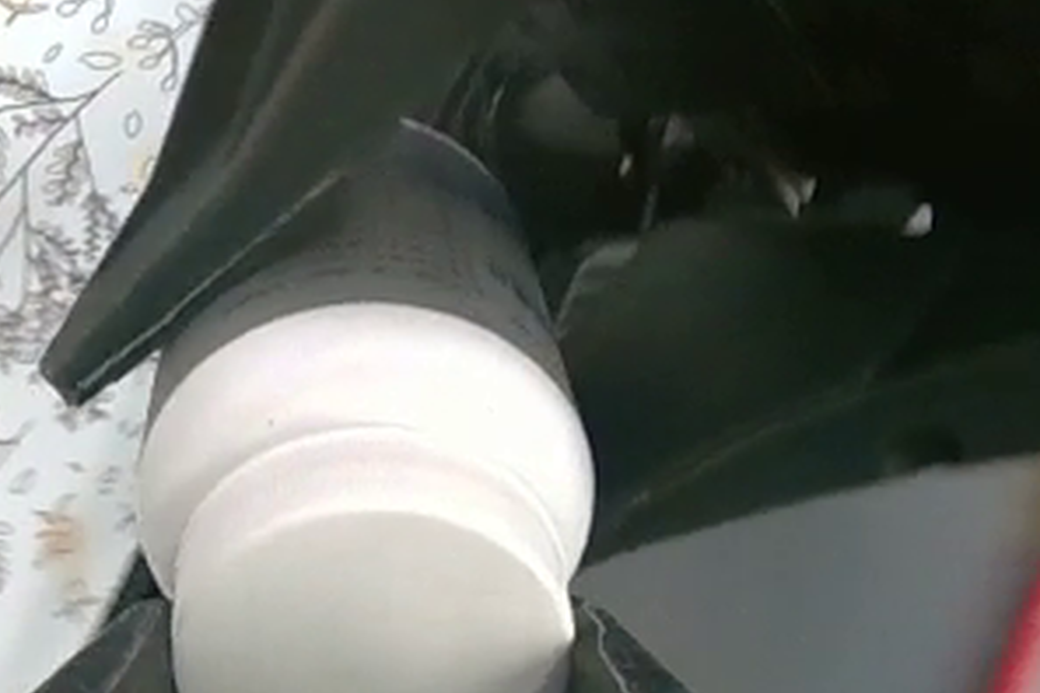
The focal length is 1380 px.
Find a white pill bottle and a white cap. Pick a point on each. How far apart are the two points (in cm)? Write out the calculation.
White pill bottle: pixel (362, 456), depth ≈ 12.6 cm
White cap: pixel (369, 603), depth ≈ 12.7 cm
Difference in the image plane ≈ 1.4 cm
Depth difference = 12.7 − 12.6 = 0.1 cm
Total distance = √(difference in the image plane² + depth difference²) = √(1.4² + 0.1²) = 1.4 cm
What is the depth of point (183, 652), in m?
0.130
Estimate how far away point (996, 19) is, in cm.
12.8
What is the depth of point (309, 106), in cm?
13.8
